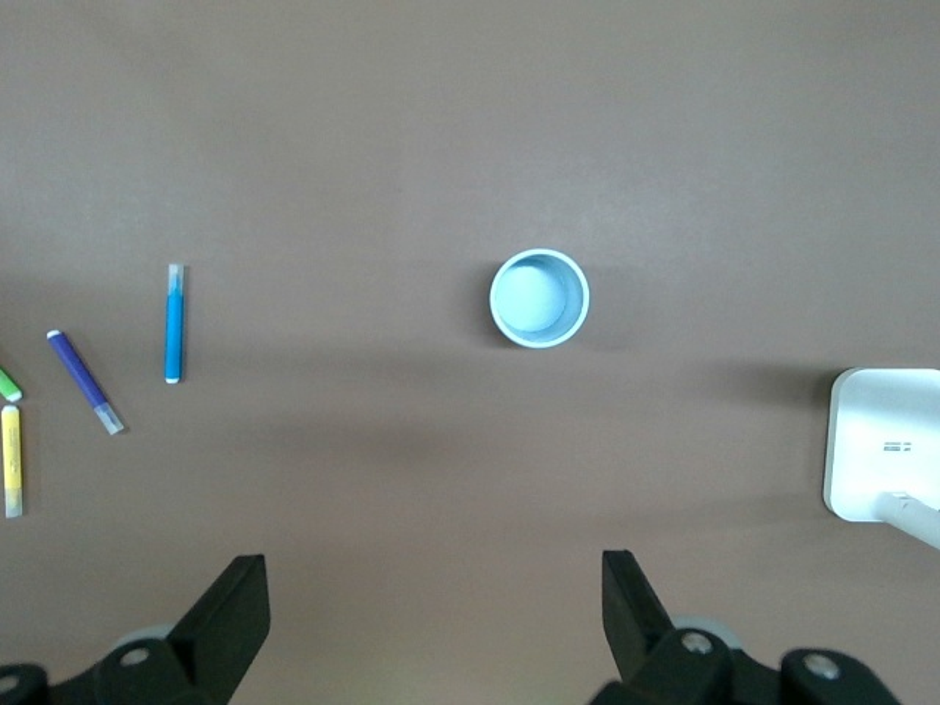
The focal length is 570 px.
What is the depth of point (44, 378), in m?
0.645
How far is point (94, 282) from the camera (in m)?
0.628
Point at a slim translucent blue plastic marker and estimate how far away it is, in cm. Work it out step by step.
Location: (60, 344)
Opposite edges: (52, 331), (117, 433)
Span in pixels = √((117 − 52)² + (433 − 331)²) = 121 px
Physical span ≈ 13.2 cm
Distance from the camera = focal length × physical span ÷ span in pixels = 570 × 13.2 ÷ 121 = 62.2 cm
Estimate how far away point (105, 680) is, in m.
0.097
